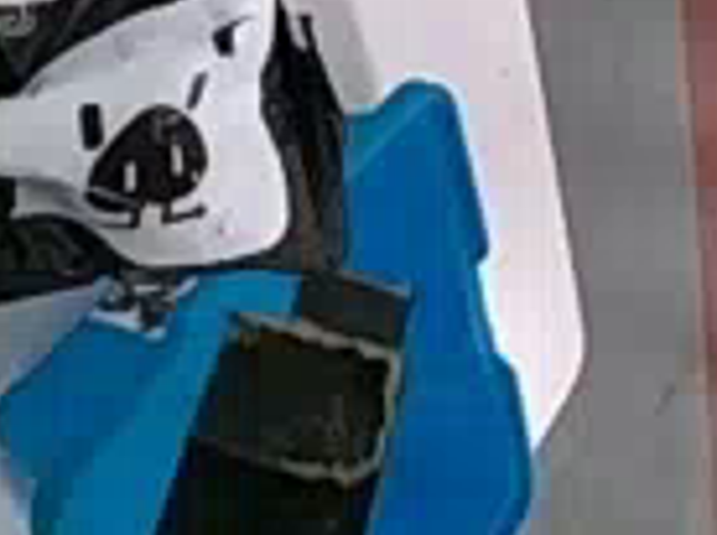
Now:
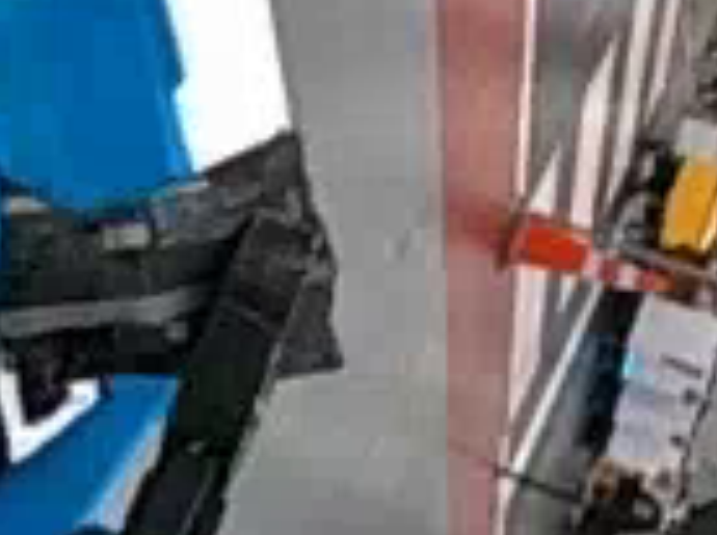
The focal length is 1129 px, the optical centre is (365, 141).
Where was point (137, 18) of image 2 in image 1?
[446, 192]
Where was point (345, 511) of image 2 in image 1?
out of view
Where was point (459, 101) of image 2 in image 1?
out of view
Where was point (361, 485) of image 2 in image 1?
out of view
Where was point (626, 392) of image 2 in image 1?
out of view
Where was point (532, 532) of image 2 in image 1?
out of view
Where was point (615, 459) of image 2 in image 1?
out of view
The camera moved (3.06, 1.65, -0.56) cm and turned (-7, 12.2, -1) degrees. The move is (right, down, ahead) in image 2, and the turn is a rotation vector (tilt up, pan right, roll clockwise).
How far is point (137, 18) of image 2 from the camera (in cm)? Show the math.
Same point in image 1: (446, 192)
Lens distortion: small
Without the rotation = (446, 192) rotated by (7, -12.2, 1) degrees = (204, 53)
Disparity in x = 204 - 137 = 67 px
Pixels from centre = 204 - 365 = -161 px
Depth = (focal length * move right - pixels from centre * move ahead) / disparity = (1129 * 3.06 - (-161) * (-0.56)) / 67 = (3454.74 - 90.16) / 67 = 3364.58 / 67 = 50.2 cm
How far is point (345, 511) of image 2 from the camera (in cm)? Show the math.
Same point in image 1: out of view, so can't triangulate
Depth by eye ≈ 415.1 cm
